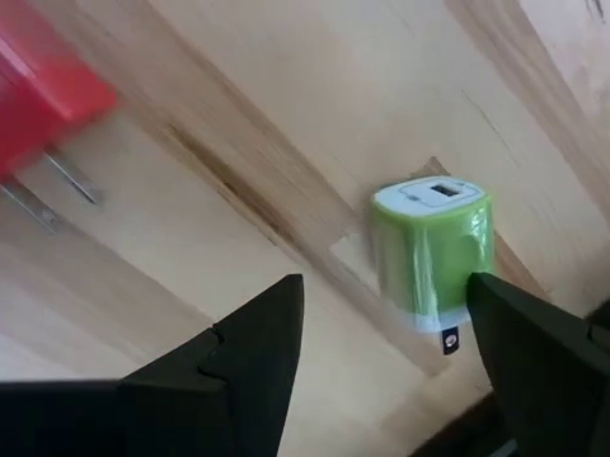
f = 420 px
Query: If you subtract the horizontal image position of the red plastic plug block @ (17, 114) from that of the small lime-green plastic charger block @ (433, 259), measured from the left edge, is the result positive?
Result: yes
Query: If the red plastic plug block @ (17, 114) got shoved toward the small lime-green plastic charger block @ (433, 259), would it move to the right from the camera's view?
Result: yes
